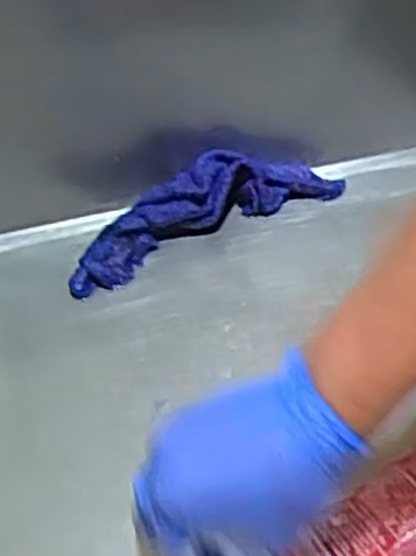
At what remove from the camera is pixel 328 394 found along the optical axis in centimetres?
35.3

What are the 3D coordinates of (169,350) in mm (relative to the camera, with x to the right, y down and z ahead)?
(-25, 48, 583)

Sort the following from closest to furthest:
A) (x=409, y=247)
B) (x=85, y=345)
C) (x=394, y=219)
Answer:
(x=409, y=247) < (x=85, y=345) < (x=394, y=219)

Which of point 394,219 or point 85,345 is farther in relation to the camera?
point 394,219

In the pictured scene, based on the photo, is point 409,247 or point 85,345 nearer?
point 409,247

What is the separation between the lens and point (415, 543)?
41.1cm

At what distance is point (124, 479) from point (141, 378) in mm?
81

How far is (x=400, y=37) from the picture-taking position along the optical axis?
68.2cm

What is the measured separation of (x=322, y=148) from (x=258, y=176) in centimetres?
10.0

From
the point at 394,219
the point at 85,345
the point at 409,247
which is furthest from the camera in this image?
the point at 394,219

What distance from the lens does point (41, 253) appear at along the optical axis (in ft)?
2.203

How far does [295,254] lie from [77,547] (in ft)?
0.901

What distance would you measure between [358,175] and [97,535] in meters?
0.364

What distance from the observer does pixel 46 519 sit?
48.7cm

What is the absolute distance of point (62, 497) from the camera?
49.7cm

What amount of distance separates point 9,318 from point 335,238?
244 millimetres

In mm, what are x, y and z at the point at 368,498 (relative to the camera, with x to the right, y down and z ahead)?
(81, 110, 431)

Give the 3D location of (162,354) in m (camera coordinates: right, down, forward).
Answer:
(-0.030, 0.051, 0.579)

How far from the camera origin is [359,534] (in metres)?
0.422

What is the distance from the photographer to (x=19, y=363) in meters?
0.579

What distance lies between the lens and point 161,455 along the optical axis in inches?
15.03

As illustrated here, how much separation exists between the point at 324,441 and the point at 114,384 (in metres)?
0.235
